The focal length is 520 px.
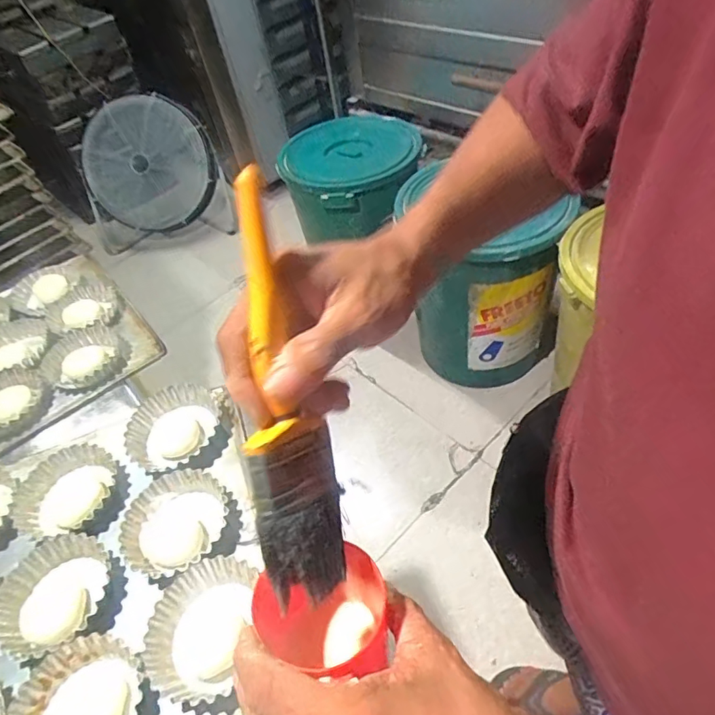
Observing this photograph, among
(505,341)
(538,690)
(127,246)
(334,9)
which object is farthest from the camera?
(127,246)

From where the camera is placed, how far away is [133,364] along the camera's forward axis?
2.139 ft

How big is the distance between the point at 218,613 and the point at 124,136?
191.3 cm

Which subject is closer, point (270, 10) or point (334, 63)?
point (270, 10)

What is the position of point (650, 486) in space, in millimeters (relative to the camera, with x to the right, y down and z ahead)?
(145, 64, 255)

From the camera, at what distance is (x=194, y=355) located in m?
1.90

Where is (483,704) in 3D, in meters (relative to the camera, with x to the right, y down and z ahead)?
(0.056, 0.153, 0.227)

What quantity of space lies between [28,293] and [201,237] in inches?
53.44

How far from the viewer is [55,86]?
1.79 metres

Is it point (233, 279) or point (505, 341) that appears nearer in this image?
point (505, 341)

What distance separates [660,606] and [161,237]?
206.5 cm

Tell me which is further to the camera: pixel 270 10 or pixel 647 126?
pixel 270 10

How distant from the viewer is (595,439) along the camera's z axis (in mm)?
305

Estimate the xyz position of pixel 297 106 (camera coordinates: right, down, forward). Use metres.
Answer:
(-0.250, -1.043, 2.146)

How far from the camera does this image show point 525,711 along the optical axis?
38.07 inches

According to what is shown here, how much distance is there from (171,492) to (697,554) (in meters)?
0.43

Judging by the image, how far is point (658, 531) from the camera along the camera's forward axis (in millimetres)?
256

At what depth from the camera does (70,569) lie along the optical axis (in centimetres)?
46.9

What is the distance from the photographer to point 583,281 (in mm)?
1032

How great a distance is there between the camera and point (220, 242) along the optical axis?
2052mm

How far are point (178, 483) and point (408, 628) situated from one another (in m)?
0.31

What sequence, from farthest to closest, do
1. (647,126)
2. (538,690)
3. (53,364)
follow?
1. (538,690)
2. (53,364)
3. (647,126)

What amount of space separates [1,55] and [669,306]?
2195 mm
